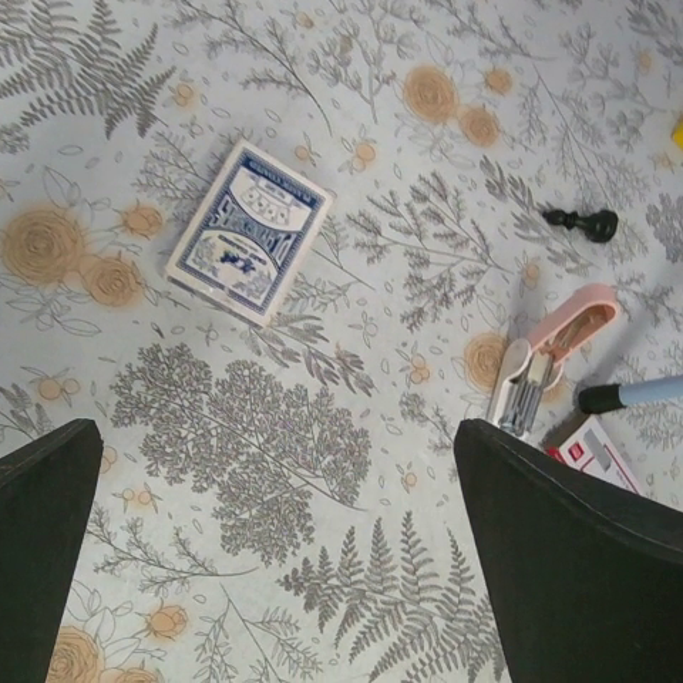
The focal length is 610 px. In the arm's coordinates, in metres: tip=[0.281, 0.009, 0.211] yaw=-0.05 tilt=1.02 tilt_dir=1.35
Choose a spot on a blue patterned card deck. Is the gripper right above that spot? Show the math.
Blue patterned card deck: at (251, 231)
Where the gripper would land: (187, 425)
Gap right in the picture ≈ 0.031 m
Gap up in the picture ≈ 0.108 m
Picture right, in the arm's axes = (cos(yaw), sin(yaw)) = (cos(-0.05), sin(-0.05)) = (0.999, -0.050)
Picture up, in the arm's axes = (-sin(yaw), cos(yaw)) = (0.050, 0.999)
Move = gap right * picture right + gap up * picture up = 0.031 * (0.999, -0.050) + 0.108 * (0.050, 0.999) = (0.036, 0.106) m
New position = tip + move = (0.281, 0.009) + (0.036, 0.106) = (0.317, 0.115) m
Length of the move = sqrt(0.036^2 + 0.106^2) = 0.112 m
Lined up (within 0.02 m)? 0.112 >= 0.02, so no
